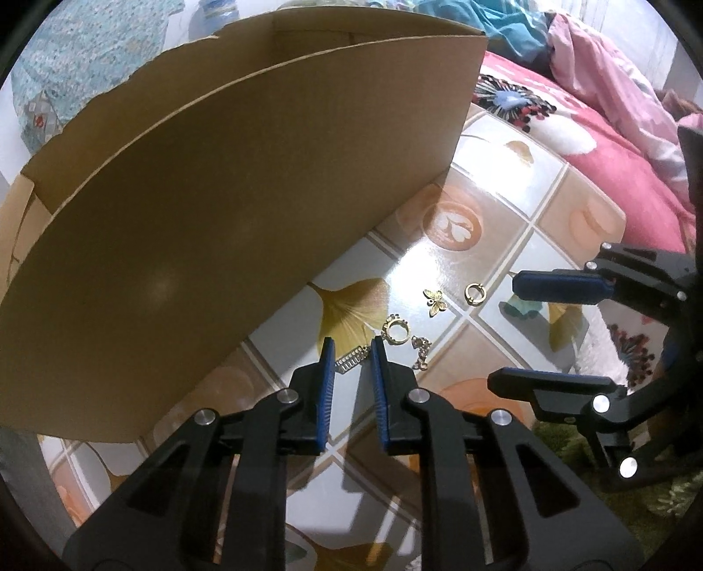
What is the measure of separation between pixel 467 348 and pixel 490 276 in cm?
4.8

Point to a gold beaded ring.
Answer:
[396, 330]

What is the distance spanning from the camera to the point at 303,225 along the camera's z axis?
0.103 m

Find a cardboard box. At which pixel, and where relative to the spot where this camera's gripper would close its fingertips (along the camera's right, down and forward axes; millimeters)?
(229, 211), offset (-34, -54, -63)

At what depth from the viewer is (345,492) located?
3.80 inches

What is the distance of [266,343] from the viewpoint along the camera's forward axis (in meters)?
0.130

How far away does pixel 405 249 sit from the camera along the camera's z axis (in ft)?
0.514

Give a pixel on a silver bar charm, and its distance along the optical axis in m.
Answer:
(350, 363), 0.127 m

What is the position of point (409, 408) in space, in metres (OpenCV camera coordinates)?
(0.017, 0.040, 0.076)

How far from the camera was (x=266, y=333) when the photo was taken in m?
0.132

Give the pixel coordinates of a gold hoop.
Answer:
[475, 293]

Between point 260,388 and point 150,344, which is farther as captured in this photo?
point 260,388

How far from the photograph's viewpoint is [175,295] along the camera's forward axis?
7.1 cm

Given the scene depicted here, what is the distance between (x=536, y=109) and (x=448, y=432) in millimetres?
342

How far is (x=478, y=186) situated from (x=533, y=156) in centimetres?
7.8

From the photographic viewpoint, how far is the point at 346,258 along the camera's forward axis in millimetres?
153

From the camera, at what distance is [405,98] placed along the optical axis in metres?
0.089

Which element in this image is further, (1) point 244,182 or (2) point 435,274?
(2) point 435,274

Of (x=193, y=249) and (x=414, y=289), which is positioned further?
(x=414, y=289)

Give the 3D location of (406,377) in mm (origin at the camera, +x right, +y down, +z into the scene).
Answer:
(19, 35, 92)

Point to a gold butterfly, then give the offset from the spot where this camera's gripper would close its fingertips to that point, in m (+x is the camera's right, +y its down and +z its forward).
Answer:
(435, 301), offset (0.044, -0.023, 0.010)

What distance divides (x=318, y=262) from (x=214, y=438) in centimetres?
9.5
